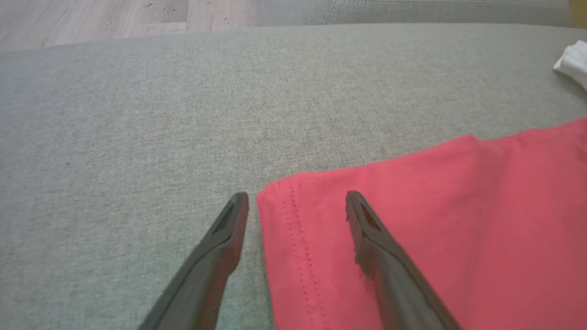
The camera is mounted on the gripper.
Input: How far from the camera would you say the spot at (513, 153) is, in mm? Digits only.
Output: 153
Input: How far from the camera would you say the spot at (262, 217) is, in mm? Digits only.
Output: 122
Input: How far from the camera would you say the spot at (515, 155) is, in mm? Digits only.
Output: 152
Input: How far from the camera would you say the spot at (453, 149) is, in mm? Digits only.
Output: 152
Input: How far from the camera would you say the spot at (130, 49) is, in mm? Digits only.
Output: 214
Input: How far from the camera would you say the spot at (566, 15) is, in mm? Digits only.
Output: 481
